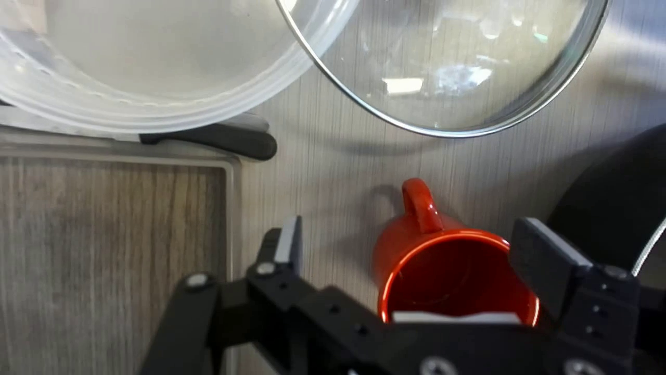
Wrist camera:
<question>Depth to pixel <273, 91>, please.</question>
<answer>221 millimeters</answer>
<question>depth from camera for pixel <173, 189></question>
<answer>291 millimeters</answer>
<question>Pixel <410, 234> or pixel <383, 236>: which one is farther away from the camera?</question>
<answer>pixel <383, 236></answer>
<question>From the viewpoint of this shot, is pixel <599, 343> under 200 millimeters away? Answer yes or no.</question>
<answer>yes</answer>
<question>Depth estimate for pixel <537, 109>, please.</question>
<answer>251 millimeters</answer>
